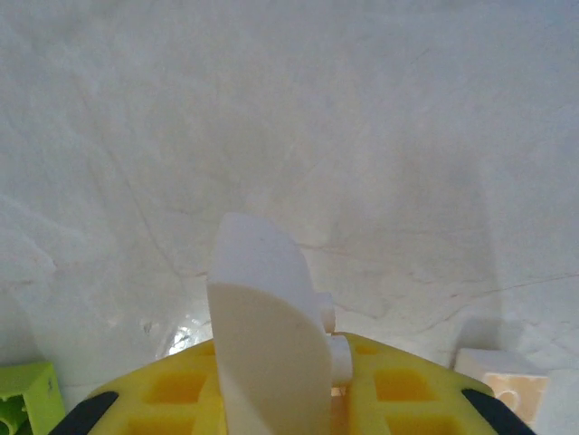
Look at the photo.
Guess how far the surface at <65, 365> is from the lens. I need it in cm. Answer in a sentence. The photo places the surface at <65, 365> at a depth of 15.0 centimeters.
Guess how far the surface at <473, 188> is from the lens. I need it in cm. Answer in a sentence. The photo places the surface at <473, 188> at a depth of 15.7 centimeters.
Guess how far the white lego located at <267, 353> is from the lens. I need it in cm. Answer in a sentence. The photo places the white lego located at <267, 353> at a depth of 6.1 centimeters.
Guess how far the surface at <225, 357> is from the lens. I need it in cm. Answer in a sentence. The photo places the surface at <225, 357> at a depth of 6.0 centimeters.
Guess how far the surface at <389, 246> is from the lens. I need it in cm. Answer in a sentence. The photo places the surface at <389, 246> at a depth of 15.8 centimeters.
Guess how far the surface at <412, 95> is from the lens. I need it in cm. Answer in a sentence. The photo places the surface at <412, 95> at a depth of 14.5 centimeters.
